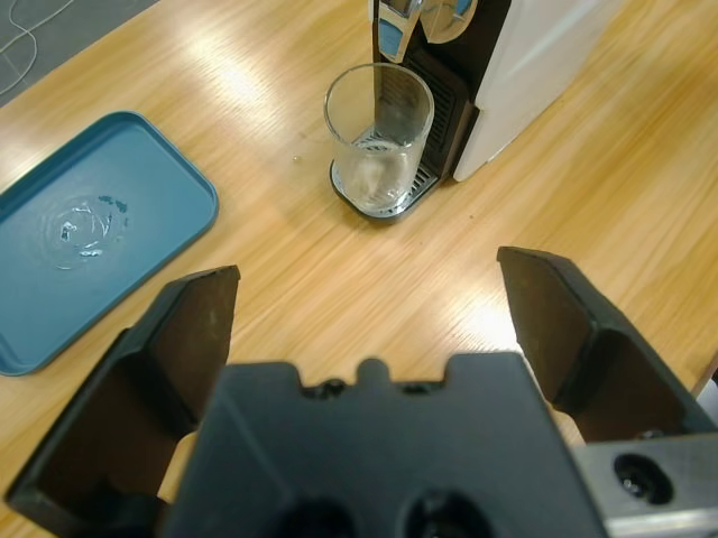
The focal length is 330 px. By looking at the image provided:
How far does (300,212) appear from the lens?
31.8 cm

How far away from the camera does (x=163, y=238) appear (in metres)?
0.308

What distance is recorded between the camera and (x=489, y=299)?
0.298m

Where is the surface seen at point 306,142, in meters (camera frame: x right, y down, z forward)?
(-0.061, -0.150, 0.337)

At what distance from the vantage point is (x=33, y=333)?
285 mm

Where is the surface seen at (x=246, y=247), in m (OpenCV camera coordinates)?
(-0.112, -0.040, 0.309)

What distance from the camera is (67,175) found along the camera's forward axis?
1.062ft

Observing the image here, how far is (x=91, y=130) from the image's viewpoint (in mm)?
326

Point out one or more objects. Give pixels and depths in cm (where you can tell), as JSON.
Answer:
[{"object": "glass", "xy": [379, 135]}, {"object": "tray", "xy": [89, 234], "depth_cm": 30.9}]

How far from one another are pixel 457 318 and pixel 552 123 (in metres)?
0.235

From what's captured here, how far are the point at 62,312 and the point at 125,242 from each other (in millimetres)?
80

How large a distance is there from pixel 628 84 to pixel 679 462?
471 millimetres

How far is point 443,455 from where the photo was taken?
0.148 ft

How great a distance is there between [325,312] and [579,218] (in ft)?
0.844

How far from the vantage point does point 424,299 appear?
298 millimetres

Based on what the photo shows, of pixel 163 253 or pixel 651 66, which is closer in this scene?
pixel 163 253

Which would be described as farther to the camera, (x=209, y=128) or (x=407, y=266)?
(x=209, y=128)

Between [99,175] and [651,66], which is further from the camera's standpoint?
[651,66]
